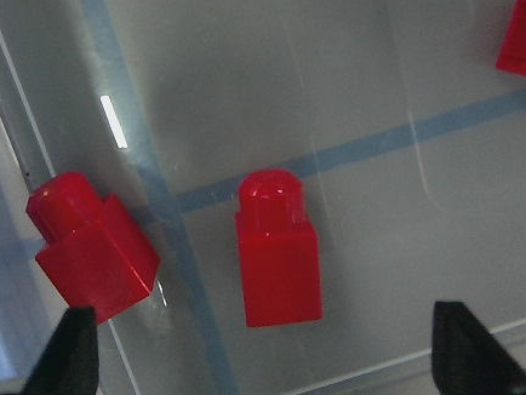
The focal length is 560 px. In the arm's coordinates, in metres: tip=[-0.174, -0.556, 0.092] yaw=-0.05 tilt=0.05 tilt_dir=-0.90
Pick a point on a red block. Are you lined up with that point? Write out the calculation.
Red block: pixel (278, 235)
Where the gripper would land: (246, 243)
Offset right in the image ≈ 0.012 m
Offset up in the image ≈ 0.003 m
Image right, in the arm's axes = (cos(yaw), sin(yaw)) = (cos(-0.05), sin(-0.05)) = (0.999, -0.050)
Image up, in the arm's axes = (-sin(yaw), cos(yaw)) = (0.050, 0.999)
Move = offset right × image right + offset up × image up = 0.012 × (0.999, -0.050) + 0.003 × (0.050, 0.999) = (0.012, 0.002) m
Goal = tip + move = (-0.174, -0.556) + (0.012, 0.002) = (-0.162, -0.554) m
Distance to move = √(0.012² + 0.002²) = 0.012 m
Lined up (within 0.02 m)? 0.012 < 0.02, so yes
